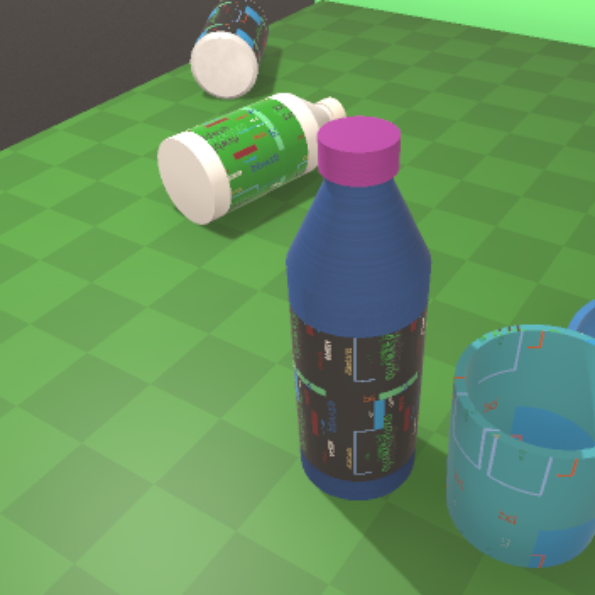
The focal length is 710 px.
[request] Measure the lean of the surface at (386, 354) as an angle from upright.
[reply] 0 degrees
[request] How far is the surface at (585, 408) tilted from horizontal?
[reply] 88 degrees
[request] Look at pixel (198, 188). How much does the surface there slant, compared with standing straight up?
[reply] 0 degrees
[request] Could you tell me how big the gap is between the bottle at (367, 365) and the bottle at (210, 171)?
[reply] 199 millimeters
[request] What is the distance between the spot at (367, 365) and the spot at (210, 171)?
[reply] 266 millimeters
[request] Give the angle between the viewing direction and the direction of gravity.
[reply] 53 degrees
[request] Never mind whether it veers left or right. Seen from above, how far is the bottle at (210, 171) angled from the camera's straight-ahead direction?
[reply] 48 degrees
